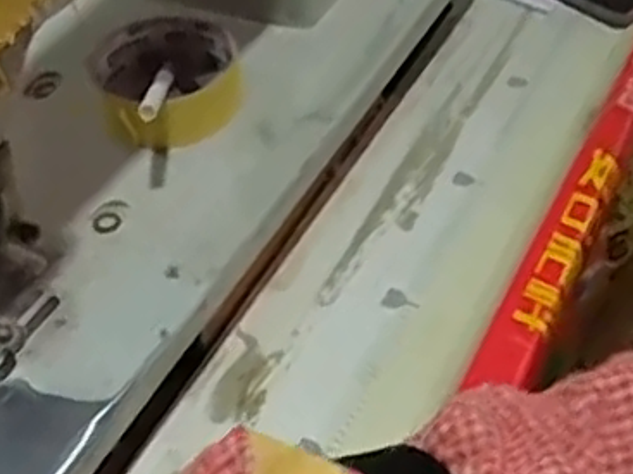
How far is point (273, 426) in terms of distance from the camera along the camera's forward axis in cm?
47.0

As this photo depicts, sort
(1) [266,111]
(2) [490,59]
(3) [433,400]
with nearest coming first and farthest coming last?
(3) [433,400], (1) [266,111], (2) [490,59]

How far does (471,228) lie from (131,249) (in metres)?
0.189

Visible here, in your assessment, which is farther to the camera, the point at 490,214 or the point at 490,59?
the point at 490,59

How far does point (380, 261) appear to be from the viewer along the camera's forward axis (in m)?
0.544

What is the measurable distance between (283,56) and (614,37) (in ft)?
0.774

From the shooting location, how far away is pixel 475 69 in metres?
0.666

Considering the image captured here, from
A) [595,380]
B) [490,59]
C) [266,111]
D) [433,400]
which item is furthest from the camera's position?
[490,59]

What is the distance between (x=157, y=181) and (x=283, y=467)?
285 mm

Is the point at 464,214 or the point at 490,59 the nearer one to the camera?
the point at 464,214

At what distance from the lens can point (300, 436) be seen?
46.8 cm

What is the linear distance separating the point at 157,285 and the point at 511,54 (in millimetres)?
325

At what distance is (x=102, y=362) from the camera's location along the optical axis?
1.425ft

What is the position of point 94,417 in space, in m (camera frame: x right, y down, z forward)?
(-0.092, 0.075, 0.415)

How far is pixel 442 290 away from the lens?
524 mm

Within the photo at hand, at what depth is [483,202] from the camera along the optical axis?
0.573 meters

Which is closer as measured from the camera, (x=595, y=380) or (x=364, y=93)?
(x=595, y=380)

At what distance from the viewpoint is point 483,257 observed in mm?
536

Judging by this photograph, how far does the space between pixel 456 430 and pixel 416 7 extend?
405 millimetres

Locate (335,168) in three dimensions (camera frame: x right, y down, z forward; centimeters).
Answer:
(1.1, -4.1, 59.8)

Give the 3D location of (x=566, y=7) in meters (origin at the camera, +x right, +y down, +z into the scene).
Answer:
(0.174, -0.160, 0.715)

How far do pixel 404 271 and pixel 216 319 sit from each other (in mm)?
106

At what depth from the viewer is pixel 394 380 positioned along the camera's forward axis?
1.610 feet
